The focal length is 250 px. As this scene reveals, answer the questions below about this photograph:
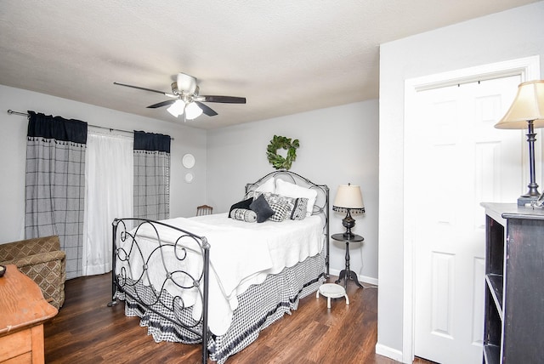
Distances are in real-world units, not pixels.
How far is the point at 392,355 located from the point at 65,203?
4314 millimetres

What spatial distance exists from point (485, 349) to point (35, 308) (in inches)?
93.0

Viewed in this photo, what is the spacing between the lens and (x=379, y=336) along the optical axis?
2094mm

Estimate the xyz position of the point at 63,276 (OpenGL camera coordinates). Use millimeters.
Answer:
(-2368, -1076, -2846)

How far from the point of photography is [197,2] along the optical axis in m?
1.63

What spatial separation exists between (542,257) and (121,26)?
2799mm

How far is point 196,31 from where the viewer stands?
1.95 meters

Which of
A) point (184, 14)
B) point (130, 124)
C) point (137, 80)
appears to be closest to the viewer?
point (184, 14)

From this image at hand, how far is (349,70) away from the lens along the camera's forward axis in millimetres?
2646

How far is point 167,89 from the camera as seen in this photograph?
3.20 metres

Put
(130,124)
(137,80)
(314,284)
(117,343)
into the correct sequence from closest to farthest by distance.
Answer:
(117,343)
(137,80)
(314,284)
(130,124)

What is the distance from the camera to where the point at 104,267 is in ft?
13.0

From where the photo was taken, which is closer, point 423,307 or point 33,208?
point 423,307

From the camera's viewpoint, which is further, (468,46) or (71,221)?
(71,221)

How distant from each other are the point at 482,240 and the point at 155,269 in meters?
2.75

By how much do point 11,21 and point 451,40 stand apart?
3263 mm

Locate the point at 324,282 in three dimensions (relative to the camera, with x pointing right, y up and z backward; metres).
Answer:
(0.75, -1.45, -3.61)

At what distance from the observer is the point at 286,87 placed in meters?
3.13

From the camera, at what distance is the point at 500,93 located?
1.78 metres

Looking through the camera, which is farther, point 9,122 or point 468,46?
point 9,122

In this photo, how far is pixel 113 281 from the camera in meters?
2.87

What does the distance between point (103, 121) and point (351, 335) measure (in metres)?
4.53

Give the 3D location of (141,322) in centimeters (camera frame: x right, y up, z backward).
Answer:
(-127, -137, -245)
